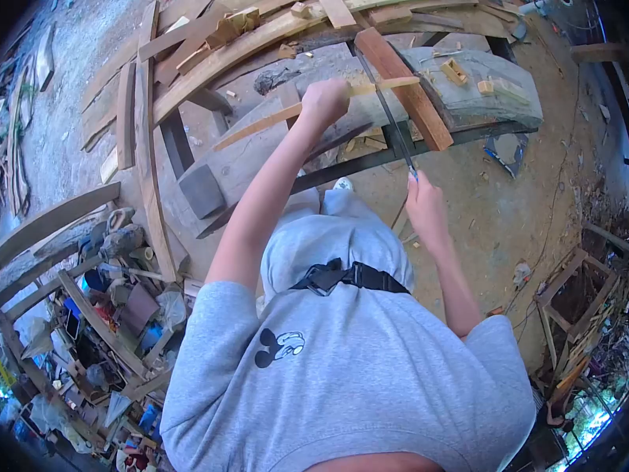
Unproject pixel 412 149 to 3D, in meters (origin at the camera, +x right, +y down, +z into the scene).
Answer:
(0.233, -0.211, 0.522)

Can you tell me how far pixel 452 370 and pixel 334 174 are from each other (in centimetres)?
47.2

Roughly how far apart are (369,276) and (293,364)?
0.614ft

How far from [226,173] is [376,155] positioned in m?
0.344

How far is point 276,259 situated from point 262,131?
251 millimetres

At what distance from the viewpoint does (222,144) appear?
0.362m

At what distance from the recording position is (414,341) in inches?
8.03

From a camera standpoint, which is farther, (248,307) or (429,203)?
(429,203)

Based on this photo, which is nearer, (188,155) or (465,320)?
(465,320)

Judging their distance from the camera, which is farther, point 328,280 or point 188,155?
point 188,155

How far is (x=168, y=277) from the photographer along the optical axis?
54.5 centimetres

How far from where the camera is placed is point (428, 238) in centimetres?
31.9

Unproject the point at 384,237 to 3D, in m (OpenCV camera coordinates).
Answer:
(0.128, 0.002, 0.431)

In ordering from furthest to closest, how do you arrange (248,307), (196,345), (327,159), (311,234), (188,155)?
(327,159) → (188,155) → (311,234) → (248,307) → (196,345)

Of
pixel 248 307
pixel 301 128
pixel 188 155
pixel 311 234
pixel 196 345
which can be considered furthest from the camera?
pixel 188 155

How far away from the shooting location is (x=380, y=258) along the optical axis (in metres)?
0.376

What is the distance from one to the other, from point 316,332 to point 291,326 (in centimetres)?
3.1

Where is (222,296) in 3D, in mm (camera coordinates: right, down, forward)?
(-90, 59, 220)

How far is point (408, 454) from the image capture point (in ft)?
0.355

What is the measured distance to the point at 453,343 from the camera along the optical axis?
0.208 metres

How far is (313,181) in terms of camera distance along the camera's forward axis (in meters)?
0.560

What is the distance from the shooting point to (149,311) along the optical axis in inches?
45.02

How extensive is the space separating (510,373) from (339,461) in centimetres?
19.1
